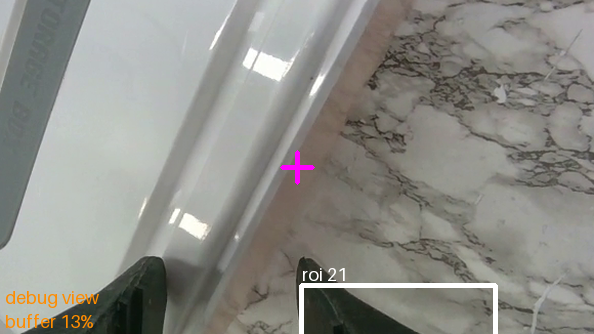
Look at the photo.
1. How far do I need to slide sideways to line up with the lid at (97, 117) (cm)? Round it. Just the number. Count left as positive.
5
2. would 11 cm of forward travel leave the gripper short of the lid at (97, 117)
No
